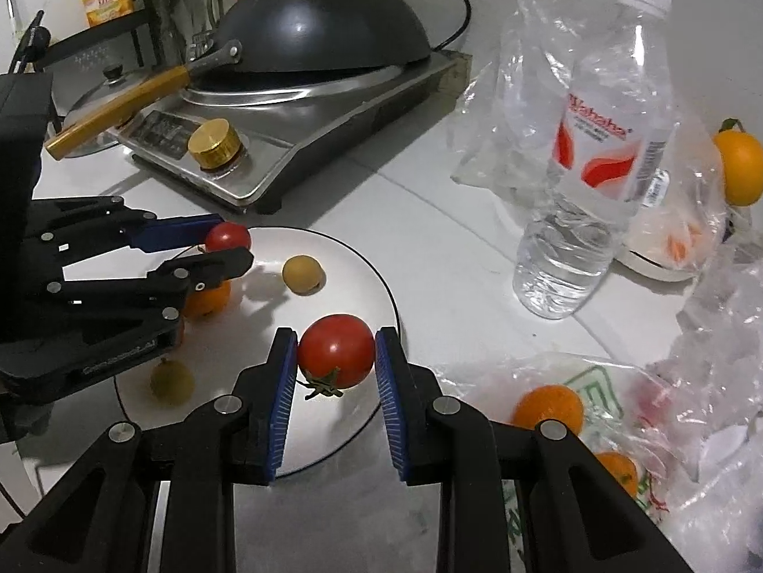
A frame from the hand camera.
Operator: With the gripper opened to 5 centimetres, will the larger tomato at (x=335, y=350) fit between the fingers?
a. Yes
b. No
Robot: a
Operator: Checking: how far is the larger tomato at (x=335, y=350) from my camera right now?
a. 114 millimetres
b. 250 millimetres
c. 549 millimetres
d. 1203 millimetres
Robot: a
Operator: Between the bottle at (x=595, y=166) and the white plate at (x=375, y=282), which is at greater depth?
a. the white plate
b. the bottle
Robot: a
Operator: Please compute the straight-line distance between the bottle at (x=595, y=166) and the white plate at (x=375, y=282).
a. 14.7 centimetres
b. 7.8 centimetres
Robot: a
